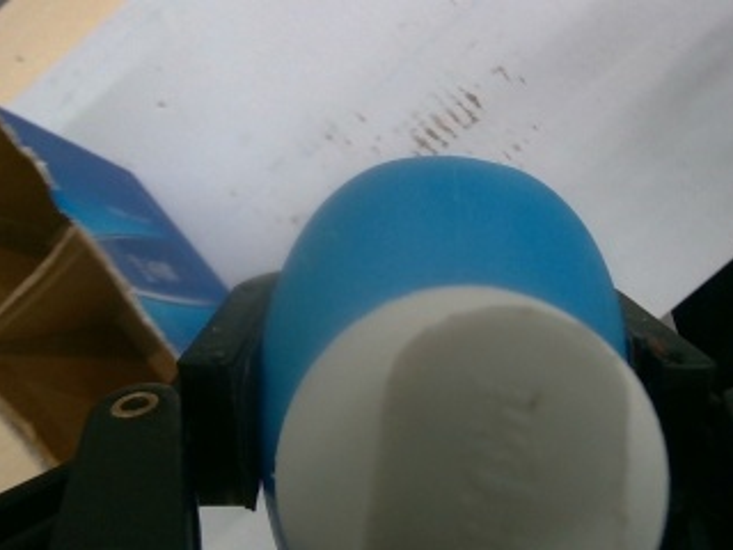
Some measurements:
Q: Looking at this photo, is the spot at (436, 111) or the spot at (40, 301) farther from where the picture was taken? Answer in a sentence.
A: The spot at (436, 111) is further away.
Q: Is the spot at (351, 395) nearer the camera than the spot at (184, 234) is? (Y/N)
A: Y
Q: Quick one: depth of the spot at (463, 150)? Tell me briefly.
A: 0.417 metres, roughly.
